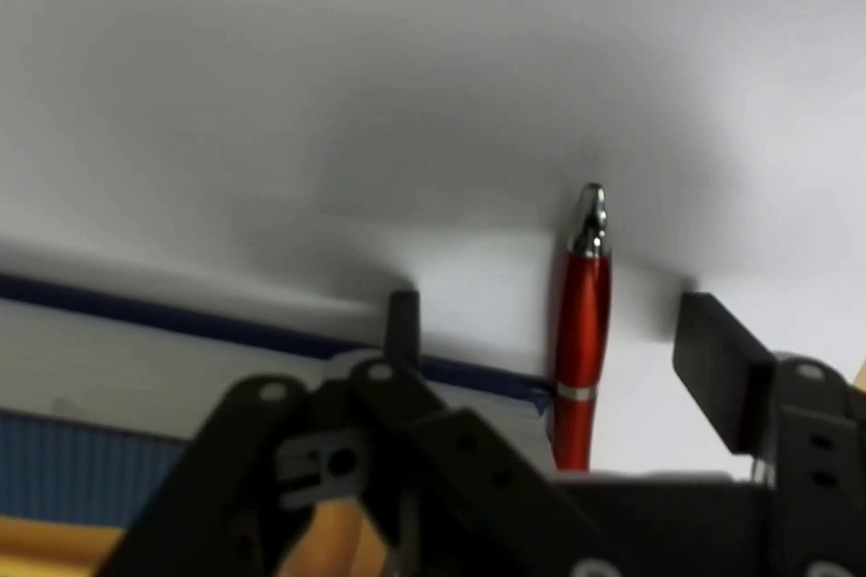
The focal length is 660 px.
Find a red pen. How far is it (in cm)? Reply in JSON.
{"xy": [583, 315], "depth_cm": 15.6}
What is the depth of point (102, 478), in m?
0.135
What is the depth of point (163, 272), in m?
0.160
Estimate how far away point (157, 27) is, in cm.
13.1
